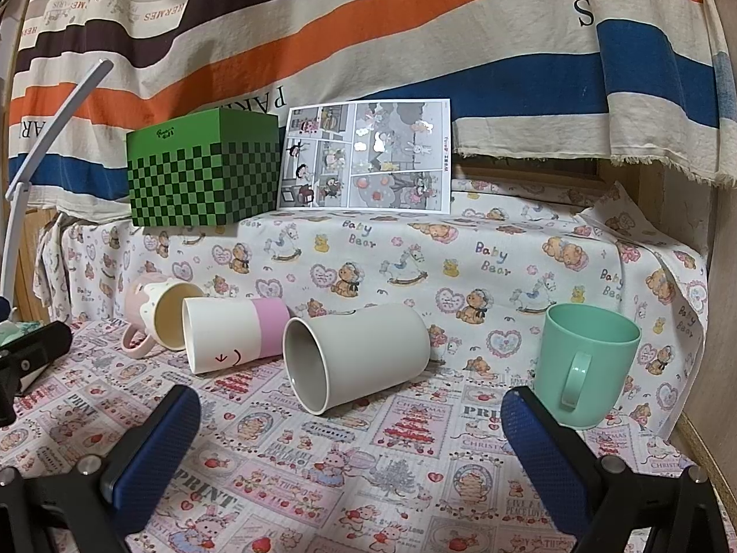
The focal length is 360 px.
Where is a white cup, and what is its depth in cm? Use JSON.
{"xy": [336, 358], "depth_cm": 26.3}
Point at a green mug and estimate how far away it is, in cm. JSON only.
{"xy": [588, 344], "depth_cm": 21.5}
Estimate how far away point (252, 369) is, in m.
0.36
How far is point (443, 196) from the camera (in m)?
0.41
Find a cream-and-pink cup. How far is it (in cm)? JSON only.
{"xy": [152, 303], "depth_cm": 35.4}
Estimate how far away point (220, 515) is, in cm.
17.6
